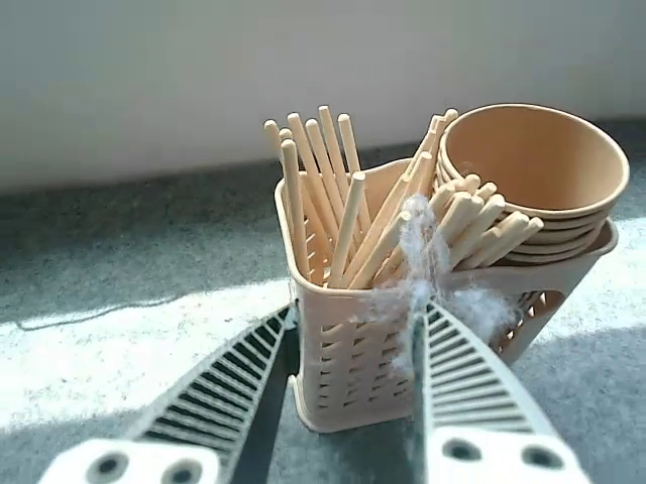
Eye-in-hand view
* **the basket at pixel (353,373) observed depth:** 24cm
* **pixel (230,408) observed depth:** 9cm
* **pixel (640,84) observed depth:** 51cm
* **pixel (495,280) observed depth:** 19cm
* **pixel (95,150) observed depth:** 43cm
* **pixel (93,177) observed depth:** 45cm
